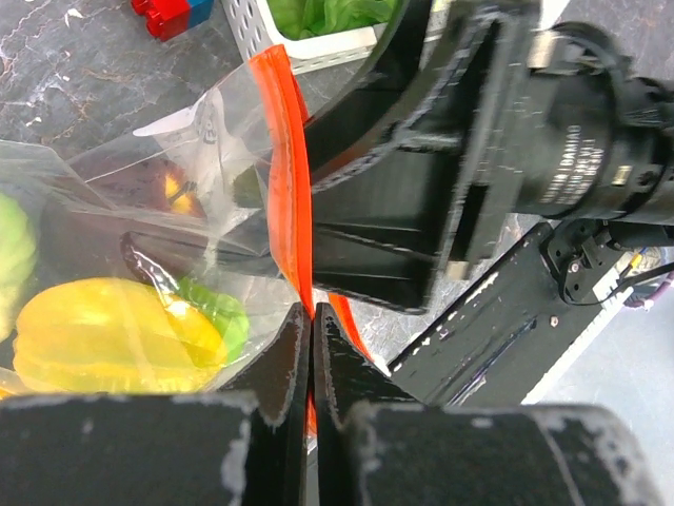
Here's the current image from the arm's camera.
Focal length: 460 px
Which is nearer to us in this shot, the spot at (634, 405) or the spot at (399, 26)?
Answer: spot at (399, 26)
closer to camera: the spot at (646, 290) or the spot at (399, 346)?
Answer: spot at (399, 346)
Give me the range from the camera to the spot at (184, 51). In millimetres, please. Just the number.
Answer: 307
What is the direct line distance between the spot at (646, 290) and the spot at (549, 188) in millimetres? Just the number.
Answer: 413
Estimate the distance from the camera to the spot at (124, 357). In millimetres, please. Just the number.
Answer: 221
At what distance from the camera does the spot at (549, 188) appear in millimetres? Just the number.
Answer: 166
